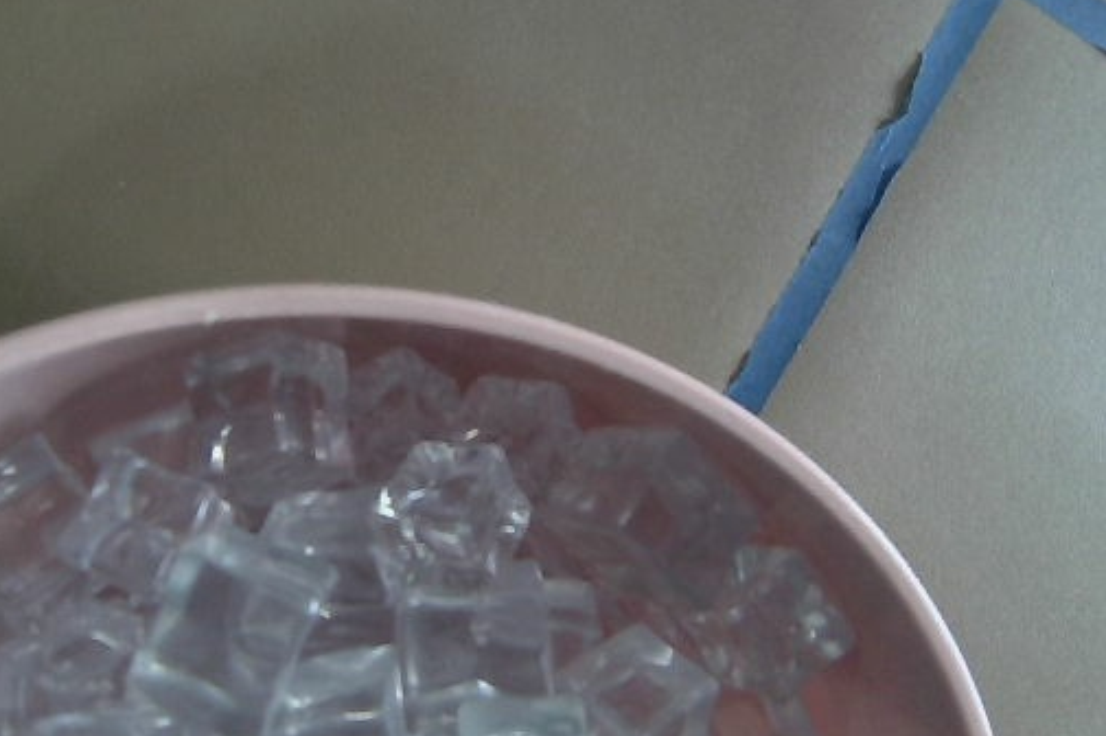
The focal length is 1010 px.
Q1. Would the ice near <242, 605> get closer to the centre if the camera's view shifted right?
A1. No

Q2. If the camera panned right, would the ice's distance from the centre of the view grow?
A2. Yes

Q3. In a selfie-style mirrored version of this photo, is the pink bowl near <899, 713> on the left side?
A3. Yes

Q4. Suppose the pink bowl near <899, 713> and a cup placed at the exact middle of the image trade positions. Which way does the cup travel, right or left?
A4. Right

